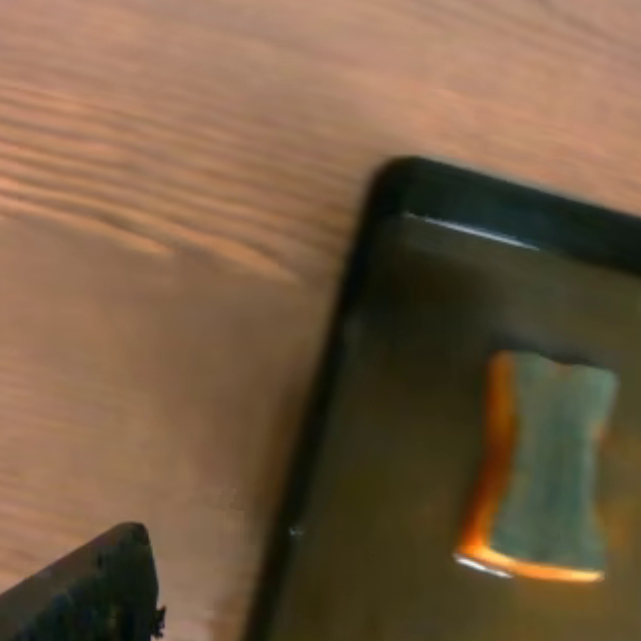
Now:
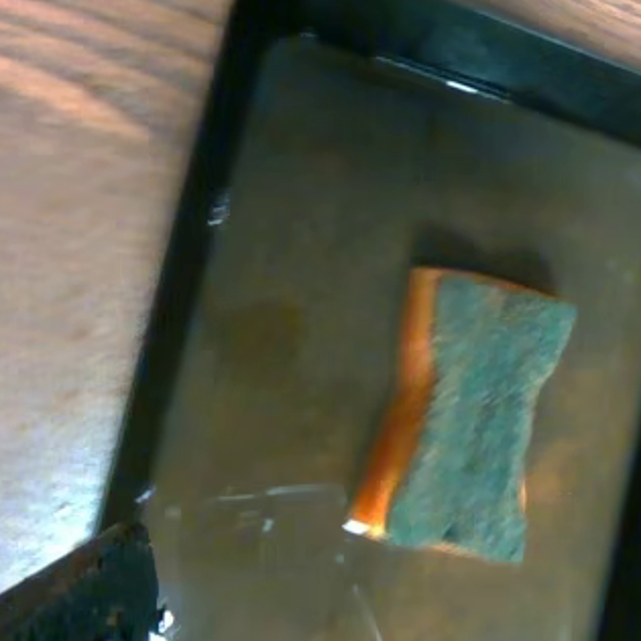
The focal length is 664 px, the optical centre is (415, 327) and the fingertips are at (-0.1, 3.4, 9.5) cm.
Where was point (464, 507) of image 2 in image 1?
[550, 526]
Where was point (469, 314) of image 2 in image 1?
[535, 378]
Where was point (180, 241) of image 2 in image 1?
[327, 344]
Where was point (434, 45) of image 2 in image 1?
[498, 217]
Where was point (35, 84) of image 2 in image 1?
[229, 249]
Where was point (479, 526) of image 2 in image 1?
[563, 541]
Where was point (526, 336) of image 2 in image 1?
[580, 394]
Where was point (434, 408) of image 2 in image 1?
[517, 448]
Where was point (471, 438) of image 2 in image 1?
[548, 472]
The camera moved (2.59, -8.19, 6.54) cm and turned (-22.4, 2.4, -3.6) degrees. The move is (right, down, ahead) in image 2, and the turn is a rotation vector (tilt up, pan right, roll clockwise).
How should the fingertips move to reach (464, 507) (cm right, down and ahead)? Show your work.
Same point in image 1: (550, 526)
Lens distortion: small
Corrected for the turn = (550, 526) rotated by (22.4, -2.4, 3.6) degrees = (512, 267)
Parallax in y = 267 - 507 = -240 px
Pixels from centre = 267 - 327 = -60 px
Depth = (focal length × move down - pixels from centre × move ahead) / parallax = (664 × (-8.19) - (-60) × 6.54) / (-240) = (-5438.16 - (-392.4)) / (-240) = -5045.76 / (-240) = 21.0 cm
Right of the camera = (x - centre x) × depth / focal length = (464 - 415) × 21.0 / 664 = 1.5 cm
Down from the camera = (y - centre y) × depth / focal length = (507 - 327) × 21.0 / 664 = 5.7 cm
From the fingertips = (right, down, depth) - fingertips = (1.5, 5.7, 21.0) - (-0.1, 3.4, 9.5) = (1.6, 2.3, 11.5) cm
Between the fingers? no
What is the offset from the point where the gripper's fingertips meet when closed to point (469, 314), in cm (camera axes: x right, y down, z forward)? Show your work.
Same point in image 1: (535, 378)
Lens distortion: small
Corrected for the turn = (535, 378) rotated by (22.4, -2.4, 3.6) degrees = (516, 119)
Parallax in y = 119 - 314 = -195 px
Pixels from centre = 119 - 327 = -208 px
Depth = (focal length × move down - pixels from centre × move ahead) / parallax = (664 × (-8.19) - (-208) × 6.54) / (-195) = (-5438.16 - (-1360.32)) / (-195) = -4077.84 / (-195) = 20.9 cm
Right of the camera = (x - centre x) × depth / focal length = (469 - 415) × 20.9 / 664 = 1.7 cm
Down from the camera = (y - centre y) × depth / focal length = (314 - 327) × 20.9 / 664 = -0.4 cm
From the fingertips = (right, down, depth) - fingertips = (1.7, -0.4, 20.9) - (-0.1, 3.4, 9.5) = (1.8, -3.8, 11.4) cm
Between the fingers? no
